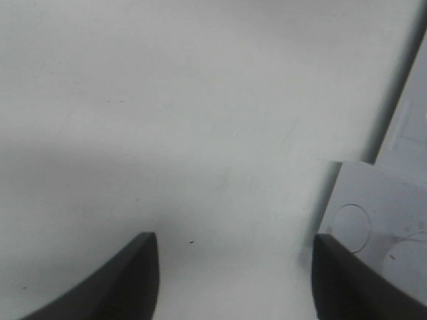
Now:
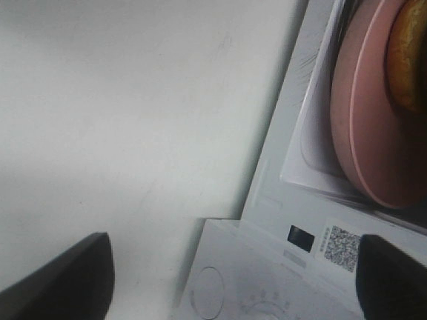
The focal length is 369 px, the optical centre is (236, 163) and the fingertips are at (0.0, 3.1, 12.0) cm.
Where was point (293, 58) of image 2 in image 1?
out of view
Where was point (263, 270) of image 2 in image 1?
[419, 204]
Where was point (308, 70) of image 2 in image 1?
out of view
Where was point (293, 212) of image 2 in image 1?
out of view
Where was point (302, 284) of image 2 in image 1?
out of view
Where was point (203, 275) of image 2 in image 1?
[342, 213]
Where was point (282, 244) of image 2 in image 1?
out of view
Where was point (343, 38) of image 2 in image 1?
out of view
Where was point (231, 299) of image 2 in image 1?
[380, 232]
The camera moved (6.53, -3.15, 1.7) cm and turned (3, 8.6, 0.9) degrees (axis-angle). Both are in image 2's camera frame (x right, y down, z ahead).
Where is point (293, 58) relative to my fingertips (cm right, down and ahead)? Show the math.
Match in image 1: out of view, so can't triangulate
Estimated depth ≈ 29.1 cm
Right of the camera = (x − centre x) × depth ÷ focal length = (293 − 236) × 29.1 ÷ 369 = 4.5 cm
Down from the camera = (y − centre y) × depth ÷ focal length = (58 − 163) × 29.1 ÷ 369 = -8.3 cm
From the fingertips = (right, down, depth) − fingertips = (4.5, -8.3, 29.1) − (0.0, 3.1, 12.0) = (4.5, -11.4, 17.1) cm
Between the fingers? no
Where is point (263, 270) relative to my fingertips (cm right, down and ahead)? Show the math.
Match in image 1: (419, 204)
Lens distortion: small
Without the rotation = (419, 204) rotated by (-3, -8.6, -0.9) degrees = (356, 218)
Disparity in x = 356 − 263 = 93 px
Pixels from centre = 356 − 236 = 120 px
Depth = (focal length × move right − pixels from centre × move ahead) ÷ disparity = (369 × 6.53 − 120 × 1.7) ÷ 93 = (2409.57 − 204) ÷ 93 = 2205.57 ÷ 93 = 23.7 cm
Right of the camera = (x − centre x) × depth ÷ focal length = (263 − 236) × 23.7 ÷ 369 = 1.7 cm
Down from the camera = (y − centre y) × depth ÷ focal length = (270 − 163) × 23.7 ÷ 369 = 6.9 cm
From the fingertips = (right, down, depth) − fingertips = (1.7, 6.9, 23.7) − (0.0, 3.1, 12.0) = (1.7, 3.8, 11.7) cm
Between the fingers? no
